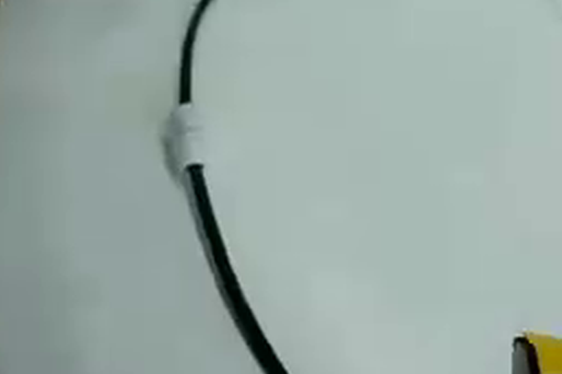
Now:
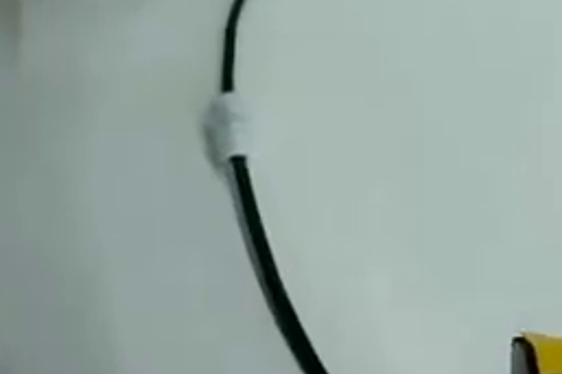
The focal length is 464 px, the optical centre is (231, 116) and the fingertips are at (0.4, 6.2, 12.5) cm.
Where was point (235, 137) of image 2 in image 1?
[191, 146]
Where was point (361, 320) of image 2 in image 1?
[323, 325]
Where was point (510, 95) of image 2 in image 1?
[469, 102]
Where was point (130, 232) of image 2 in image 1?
[94, 242]
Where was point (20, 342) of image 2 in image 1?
[6, 346]
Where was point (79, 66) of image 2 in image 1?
[47, 80]
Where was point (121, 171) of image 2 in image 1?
[85, 182]
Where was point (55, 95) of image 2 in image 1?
[25, 108]
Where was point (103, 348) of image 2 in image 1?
[77, 355]
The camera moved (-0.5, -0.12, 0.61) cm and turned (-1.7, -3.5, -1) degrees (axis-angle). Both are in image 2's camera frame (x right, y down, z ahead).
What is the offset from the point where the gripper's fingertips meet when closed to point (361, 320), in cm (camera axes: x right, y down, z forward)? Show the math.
Same point in image 1: (323, 325)
Lens distortion: too large to triangulate
Depth ≈ 17.2 cm
Right of the camera ≈ 5.3 cm
Down from the camera ≈ 8.4 cm
From the fingertips = (right, down, depth) - fingertips = (5.3, 8.4, 17.2) - (0.4, 6.2, 12.5) = (4.9, 2.2, 4.7) cm
Is that point where the fingertips would close? no
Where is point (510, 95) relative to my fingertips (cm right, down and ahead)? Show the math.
Same point in image 1: (469, 102)
Lens distortion: too large to triangulate
Depth ≈ 24.6 cm
Right of the camera ≈ 17.0 cm
Down from the camera ≈ -1.3 cm
From the fingertips = (right, down, depth) - fingertips = (17.0, -1.3, 24.6) - (0.4, 6.2, 12.5) = (16.6, -7.5, 12.1) cm
Is that point where the fingertips would close? no
